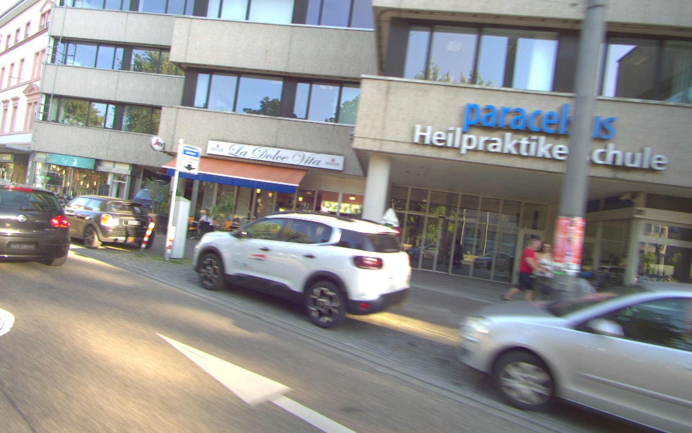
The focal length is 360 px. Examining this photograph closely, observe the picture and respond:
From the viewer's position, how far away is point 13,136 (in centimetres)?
2852

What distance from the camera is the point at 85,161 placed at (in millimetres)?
24093

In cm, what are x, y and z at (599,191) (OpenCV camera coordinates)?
(769, -101, 1086)

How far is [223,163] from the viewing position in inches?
612

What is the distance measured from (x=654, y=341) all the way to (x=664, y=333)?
0.48ft

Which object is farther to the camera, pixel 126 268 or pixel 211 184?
pixel 211 184

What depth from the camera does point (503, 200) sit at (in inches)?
598

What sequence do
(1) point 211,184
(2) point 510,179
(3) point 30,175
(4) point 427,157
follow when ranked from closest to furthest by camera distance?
(4) point 427,157 < (2) point 510,179 < (1) point 211,184 < (3) point 30,175

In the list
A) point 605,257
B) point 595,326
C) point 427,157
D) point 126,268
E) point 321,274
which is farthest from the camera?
point 605,257

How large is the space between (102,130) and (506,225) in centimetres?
2617

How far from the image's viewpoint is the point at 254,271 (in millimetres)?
6252

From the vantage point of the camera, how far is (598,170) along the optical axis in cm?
917

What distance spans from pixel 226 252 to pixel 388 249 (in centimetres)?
307

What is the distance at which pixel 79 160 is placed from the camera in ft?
79.4

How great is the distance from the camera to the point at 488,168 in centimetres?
998

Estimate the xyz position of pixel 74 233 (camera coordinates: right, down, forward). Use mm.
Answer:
(-4956, 128, 6463)

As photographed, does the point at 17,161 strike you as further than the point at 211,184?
Yes

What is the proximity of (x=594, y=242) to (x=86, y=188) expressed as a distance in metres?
33.2

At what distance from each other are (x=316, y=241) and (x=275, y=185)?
29.4 feet

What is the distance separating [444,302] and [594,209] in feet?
26.2

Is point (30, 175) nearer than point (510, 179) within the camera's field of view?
No

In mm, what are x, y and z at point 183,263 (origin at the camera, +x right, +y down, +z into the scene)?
(-4409, 979, 9584)

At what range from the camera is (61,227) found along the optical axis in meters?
6.34
